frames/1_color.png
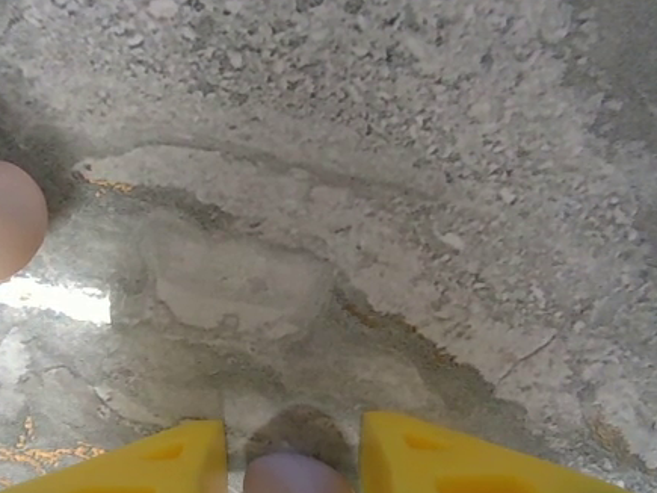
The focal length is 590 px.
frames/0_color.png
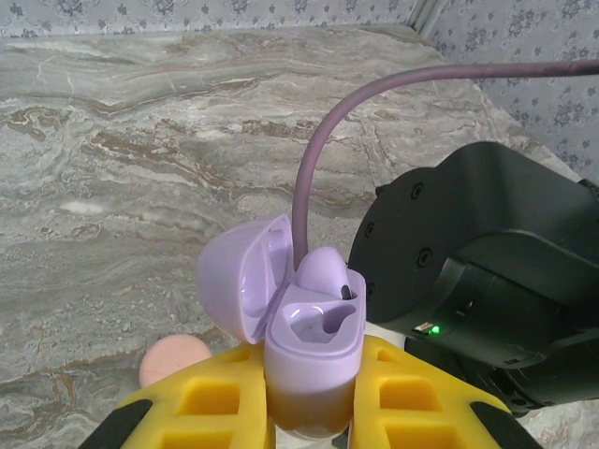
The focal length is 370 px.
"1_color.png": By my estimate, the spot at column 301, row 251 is 0.083 m from the camera.
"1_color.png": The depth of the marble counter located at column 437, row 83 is 0.074 m.
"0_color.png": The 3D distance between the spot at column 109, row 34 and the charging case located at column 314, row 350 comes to 0.572 m.
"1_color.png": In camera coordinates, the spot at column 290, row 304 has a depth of 0.086 m.
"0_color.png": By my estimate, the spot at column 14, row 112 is 0.358 m from the camera.
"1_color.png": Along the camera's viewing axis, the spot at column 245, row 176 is 0.078 m out.
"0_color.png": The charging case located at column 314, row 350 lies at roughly 0.068 m from the camera.
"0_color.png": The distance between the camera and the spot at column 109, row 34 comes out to 0.490 m.
